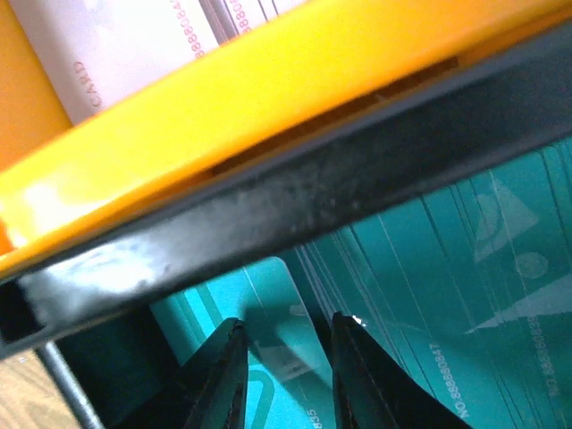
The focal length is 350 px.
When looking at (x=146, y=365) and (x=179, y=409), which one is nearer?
(x=179, y=409)

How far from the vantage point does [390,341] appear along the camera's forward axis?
10.6cm

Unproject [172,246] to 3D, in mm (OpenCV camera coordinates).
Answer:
(-12, 3, 37)

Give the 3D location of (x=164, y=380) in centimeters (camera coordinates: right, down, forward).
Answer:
(-3.9, 5.2, 11.0)

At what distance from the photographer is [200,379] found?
0.062 m

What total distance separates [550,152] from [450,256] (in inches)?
1.48

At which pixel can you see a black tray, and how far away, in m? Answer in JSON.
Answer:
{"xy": [295, 206], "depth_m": 0.035}

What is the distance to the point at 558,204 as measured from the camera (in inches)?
3.69

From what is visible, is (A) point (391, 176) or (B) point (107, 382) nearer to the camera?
(A) point (391, 176)

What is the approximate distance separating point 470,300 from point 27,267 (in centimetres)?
10.5

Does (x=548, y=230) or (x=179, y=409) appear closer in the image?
(x=179, y=409)

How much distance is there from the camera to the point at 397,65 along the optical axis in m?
0.034

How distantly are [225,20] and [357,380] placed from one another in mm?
94

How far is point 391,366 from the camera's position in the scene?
0.214ft

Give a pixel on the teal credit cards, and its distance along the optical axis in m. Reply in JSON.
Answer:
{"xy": [447, 295], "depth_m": 0.101}

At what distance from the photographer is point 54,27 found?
101mm

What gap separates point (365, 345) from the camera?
0.243ft

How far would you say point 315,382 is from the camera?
0.109m

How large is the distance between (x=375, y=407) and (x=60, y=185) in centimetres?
5.8
